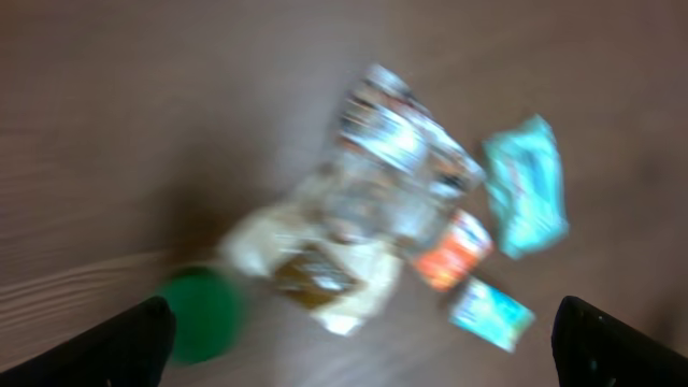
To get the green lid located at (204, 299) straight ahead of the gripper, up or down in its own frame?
down
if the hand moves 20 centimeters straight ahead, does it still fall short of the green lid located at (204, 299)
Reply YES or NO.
NO
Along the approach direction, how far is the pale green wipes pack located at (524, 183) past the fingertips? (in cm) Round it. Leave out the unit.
24
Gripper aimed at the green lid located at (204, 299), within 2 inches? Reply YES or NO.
NO
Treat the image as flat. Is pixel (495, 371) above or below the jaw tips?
below
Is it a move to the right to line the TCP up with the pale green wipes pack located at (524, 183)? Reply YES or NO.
YES
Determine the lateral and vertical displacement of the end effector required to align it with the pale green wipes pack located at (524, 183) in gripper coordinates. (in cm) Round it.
right: 18, down: 7
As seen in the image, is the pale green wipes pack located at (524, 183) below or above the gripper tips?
above
